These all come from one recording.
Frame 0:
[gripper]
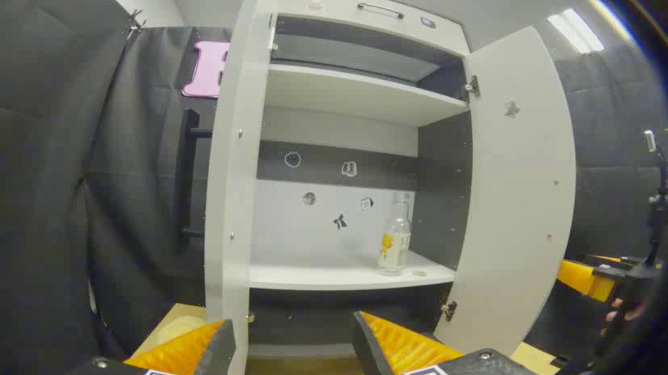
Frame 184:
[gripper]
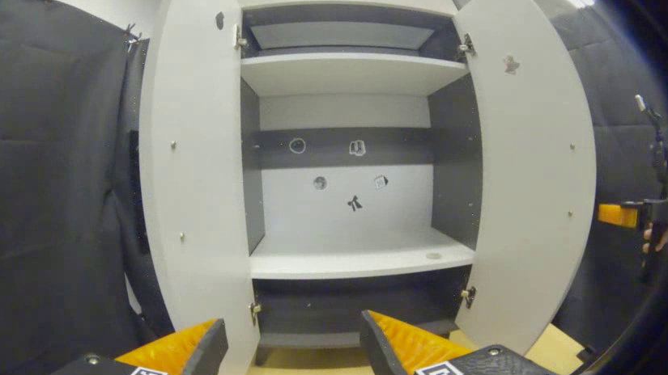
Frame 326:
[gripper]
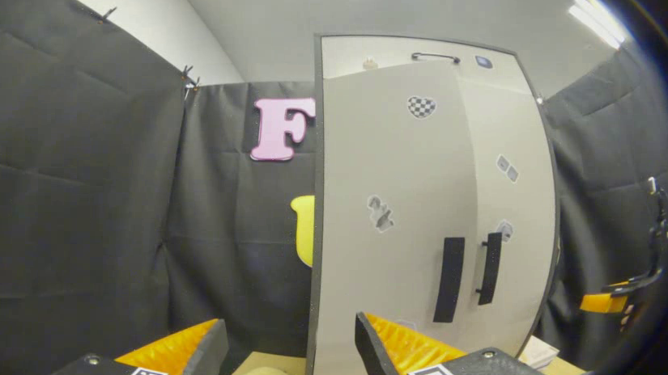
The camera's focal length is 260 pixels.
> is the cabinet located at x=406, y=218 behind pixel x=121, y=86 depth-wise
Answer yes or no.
No.
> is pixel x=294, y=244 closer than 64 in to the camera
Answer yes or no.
Yes.
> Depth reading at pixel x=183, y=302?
30.1 in.
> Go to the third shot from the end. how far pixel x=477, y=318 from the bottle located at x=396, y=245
10.9 in.
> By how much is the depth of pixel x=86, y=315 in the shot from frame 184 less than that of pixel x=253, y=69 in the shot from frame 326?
79.7 in.
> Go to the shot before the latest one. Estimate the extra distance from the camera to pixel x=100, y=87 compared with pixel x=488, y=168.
7.4 in.
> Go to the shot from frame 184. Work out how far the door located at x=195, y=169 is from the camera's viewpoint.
10.3 in.
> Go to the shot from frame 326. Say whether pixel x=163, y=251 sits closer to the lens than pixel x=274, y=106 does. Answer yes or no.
Yes.
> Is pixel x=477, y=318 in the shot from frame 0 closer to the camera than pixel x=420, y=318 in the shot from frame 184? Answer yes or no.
Yes.
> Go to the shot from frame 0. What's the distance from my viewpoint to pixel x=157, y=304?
28.4 in.
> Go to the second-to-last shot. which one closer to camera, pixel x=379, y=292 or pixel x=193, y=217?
Pixel x=193, y=217.
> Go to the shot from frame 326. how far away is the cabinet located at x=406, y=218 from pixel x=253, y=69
109.1 in.
